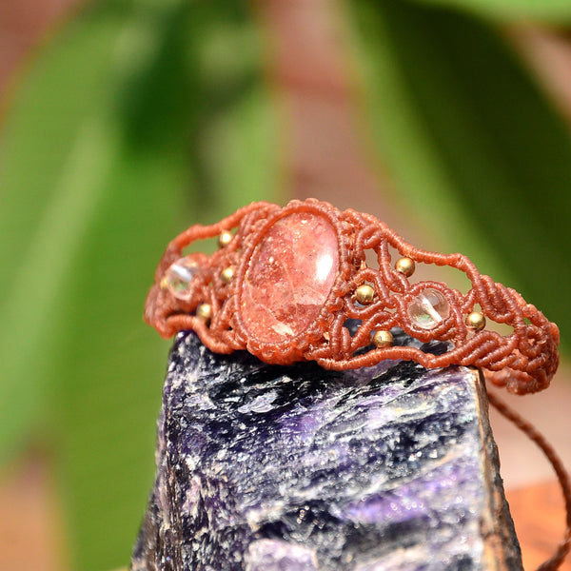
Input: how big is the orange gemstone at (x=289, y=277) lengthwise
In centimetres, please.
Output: Approximately 2.1 cm
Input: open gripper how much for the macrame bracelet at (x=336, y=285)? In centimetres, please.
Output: Approximately 2.3 cm
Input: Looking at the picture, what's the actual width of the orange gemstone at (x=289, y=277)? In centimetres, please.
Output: Approximately 1.3 cm
